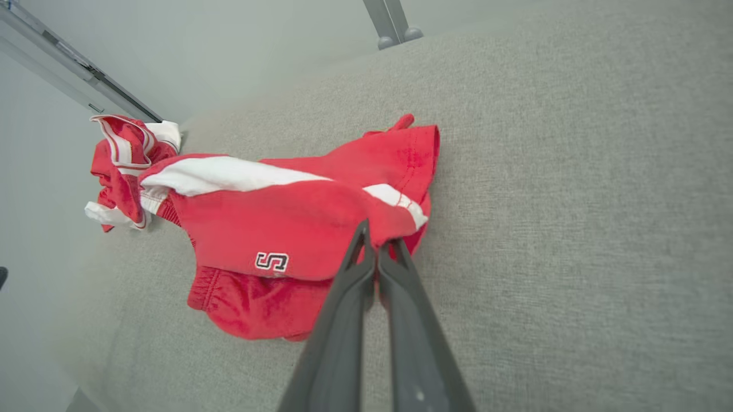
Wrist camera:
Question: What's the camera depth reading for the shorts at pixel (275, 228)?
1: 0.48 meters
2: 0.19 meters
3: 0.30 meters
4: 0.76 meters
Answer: 2

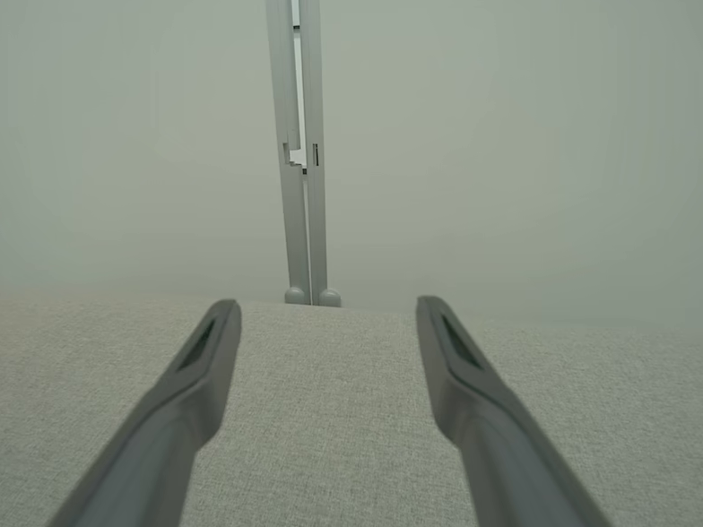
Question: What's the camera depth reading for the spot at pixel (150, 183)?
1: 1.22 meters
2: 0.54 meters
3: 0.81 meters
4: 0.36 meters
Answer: 3

